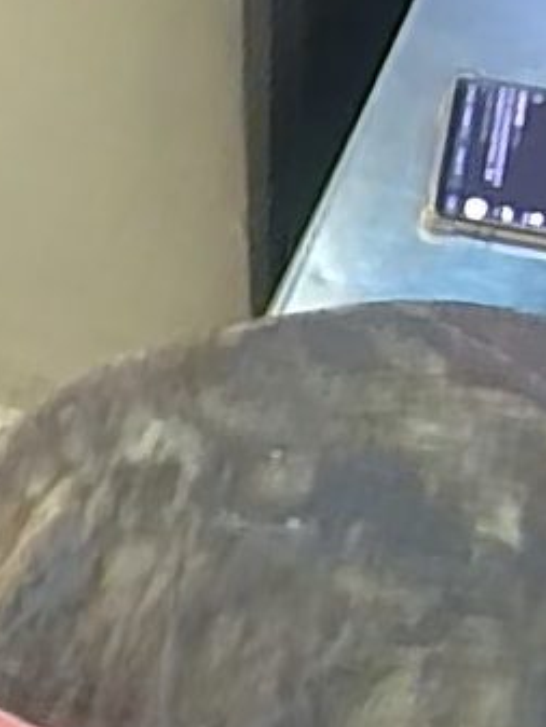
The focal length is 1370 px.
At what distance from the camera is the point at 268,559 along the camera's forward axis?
43.0 centimetres

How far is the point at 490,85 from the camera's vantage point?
1.951ft

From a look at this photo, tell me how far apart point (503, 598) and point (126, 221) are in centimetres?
56.3

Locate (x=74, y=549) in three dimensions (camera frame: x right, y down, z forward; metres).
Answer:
(-0.063, 0.059, 0.442)

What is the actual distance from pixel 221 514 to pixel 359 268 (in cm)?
17.1

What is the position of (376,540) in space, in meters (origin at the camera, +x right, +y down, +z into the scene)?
(0.033, 0.056, 0.432)

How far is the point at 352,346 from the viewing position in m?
0.457

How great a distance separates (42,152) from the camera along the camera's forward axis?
896 mm

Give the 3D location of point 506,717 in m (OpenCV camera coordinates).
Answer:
(0.070, 0.106, 0.410)

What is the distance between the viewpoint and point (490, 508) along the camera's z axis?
0.437 metres

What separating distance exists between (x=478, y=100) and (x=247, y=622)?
27.7cm

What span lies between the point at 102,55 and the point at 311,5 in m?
0.132

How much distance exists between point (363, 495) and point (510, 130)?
217mm

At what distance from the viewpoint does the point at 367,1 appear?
81.4 cm

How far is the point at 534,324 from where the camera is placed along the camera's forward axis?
462 millimetres

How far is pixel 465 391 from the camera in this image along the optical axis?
1.483ft

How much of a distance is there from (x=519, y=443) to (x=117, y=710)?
15.2 centimetres

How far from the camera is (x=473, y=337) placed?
1.507 feet
